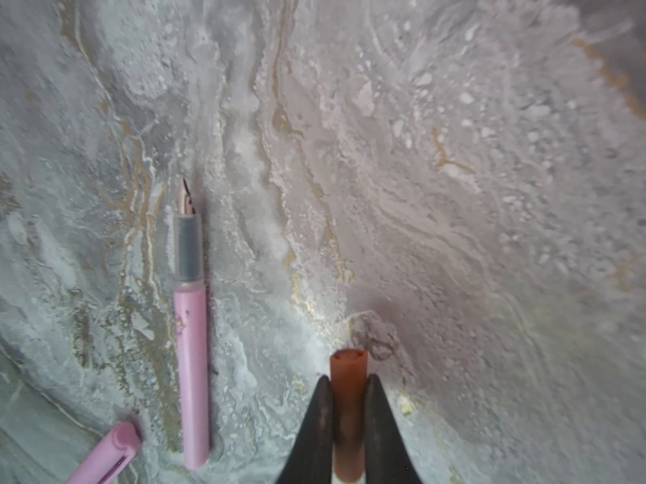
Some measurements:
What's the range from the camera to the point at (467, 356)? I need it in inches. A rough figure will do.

4 inches from the camera.

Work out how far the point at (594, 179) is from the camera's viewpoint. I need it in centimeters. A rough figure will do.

I'd estimate 8 centimeters.

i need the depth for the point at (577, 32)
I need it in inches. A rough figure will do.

Approximately 3 inches.

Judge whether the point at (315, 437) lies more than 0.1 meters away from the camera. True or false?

false

